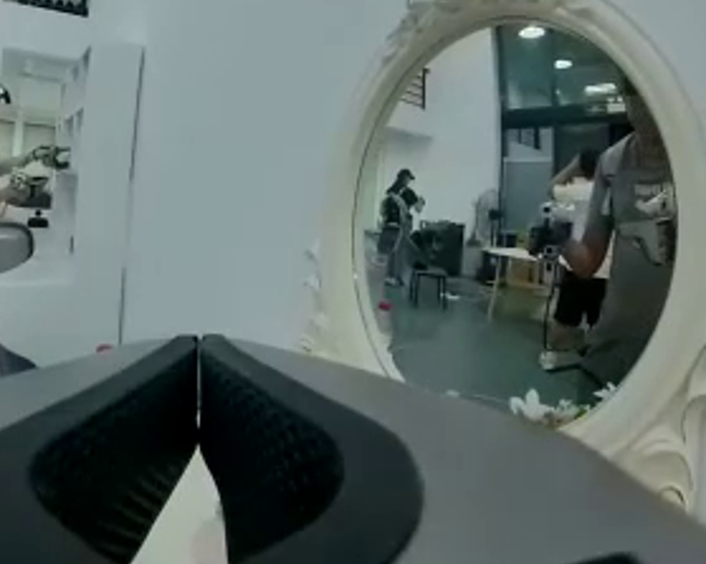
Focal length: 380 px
**What's the camera depth reading for the spot at pixel (x=72, y=317) (cm)?**
144.1 cm

**Along the viewing direction, how far away is the spot at pixel (x=203, y=170) (cm)?**
99.2 cm

**What's the camera's distance to the spot at pixel (x=36, y=423) (cm)?**
5.6 cm

**Does the spot at pixel (x=350, y=11) fall at a range of less than 130 cm from the camera? (Y/N)**
Y

**Work out how far the spot at pixel (x=180, y=13) is from the camera's viewpoint. [cm]**
104.7 cm

